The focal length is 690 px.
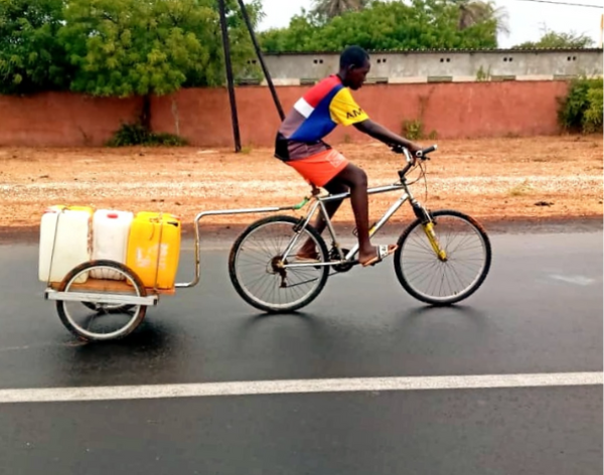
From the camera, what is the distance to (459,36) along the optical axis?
149 feet

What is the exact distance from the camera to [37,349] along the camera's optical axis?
456 cm

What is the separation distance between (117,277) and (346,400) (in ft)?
6.24

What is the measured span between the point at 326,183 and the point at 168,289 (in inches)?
55.3

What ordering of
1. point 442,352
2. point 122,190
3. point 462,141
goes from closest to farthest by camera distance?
point 442,352, point 122,190, point 462,141

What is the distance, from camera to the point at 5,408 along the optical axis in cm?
375

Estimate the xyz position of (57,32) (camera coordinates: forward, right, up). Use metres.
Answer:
(23.59, -8.37, 7.02)

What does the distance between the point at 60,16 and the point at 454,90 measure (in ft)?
47.9

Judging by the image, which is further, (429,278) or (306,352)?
(429,278)

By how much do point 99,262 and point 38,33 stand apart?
21569 mm

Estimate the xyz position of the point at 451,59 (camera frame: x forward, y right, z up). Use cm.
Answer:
(3594, 781, 928)

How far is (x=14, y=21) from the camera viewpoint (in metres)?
23.9

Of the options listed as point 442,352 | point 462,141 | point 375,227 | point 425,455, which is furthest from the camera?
point 462,141

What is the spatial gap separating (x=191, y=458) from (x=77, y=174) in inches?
557

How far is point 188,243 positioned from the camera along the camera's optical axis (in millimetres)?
7793

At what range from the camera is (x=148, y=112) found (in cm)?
2538

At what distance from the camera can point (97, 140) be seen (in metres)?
25.6

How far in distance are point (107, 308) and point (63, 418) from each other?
1429 millimetres

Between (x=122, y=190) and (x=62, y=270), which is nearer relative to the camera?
(x=62, y=270)

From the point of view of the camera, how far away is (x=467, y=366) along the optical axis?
168 inches

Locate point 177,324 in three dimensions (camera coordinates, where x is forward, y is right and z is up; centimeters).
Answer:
(502, -91, -64)

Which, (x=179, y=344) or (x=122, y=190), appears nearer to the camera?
(x=179, y=344)

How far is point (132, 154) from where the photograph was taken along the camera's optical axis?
22.2 m
